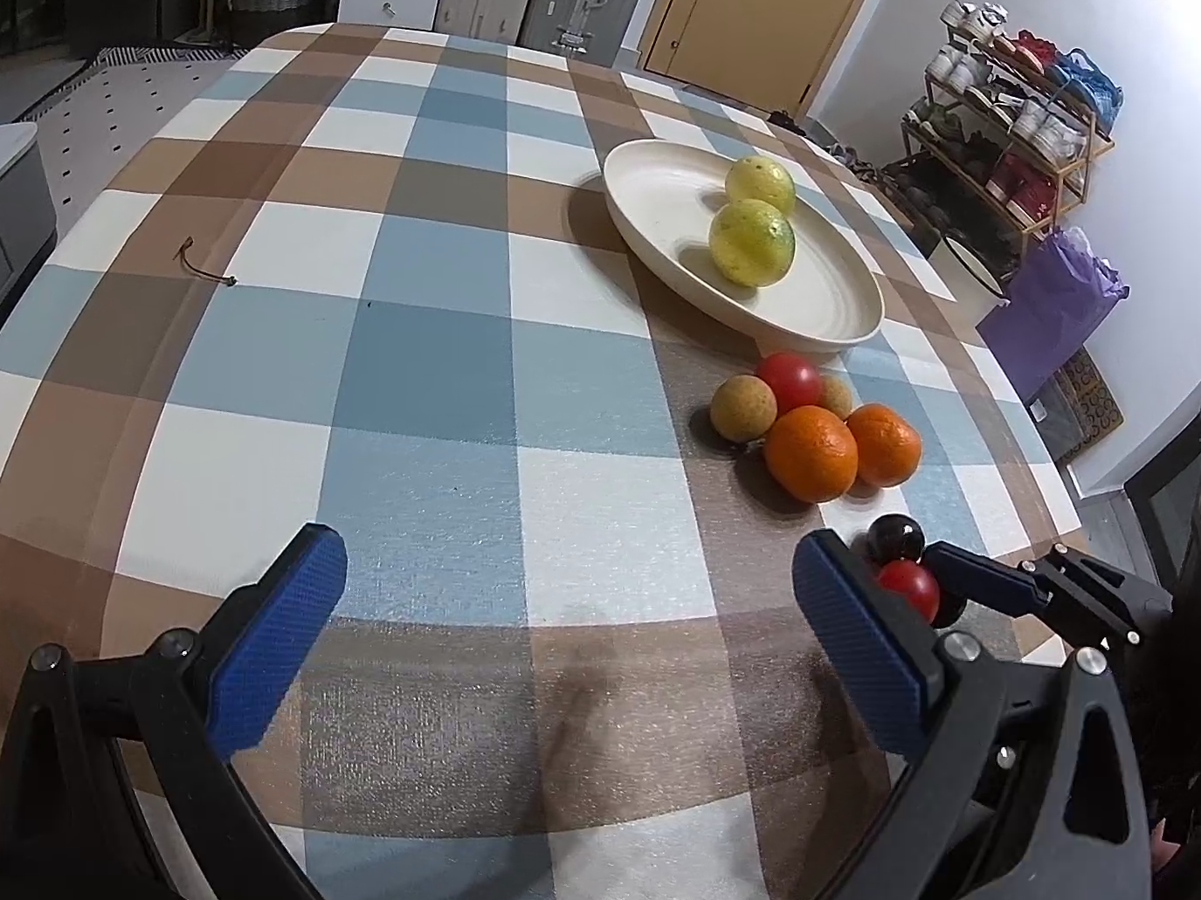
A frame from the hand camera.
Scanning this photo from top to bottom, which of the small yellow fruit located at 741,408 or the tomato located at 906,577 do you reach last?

the tomato

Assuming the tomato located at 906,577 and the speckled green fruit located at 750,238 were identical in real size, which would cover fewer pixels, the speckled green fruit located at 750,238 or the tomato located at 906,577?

the speckled green fruit

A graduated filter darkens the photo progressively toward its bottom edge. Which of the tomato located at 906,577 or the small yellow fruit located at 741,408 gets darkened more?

the tomato

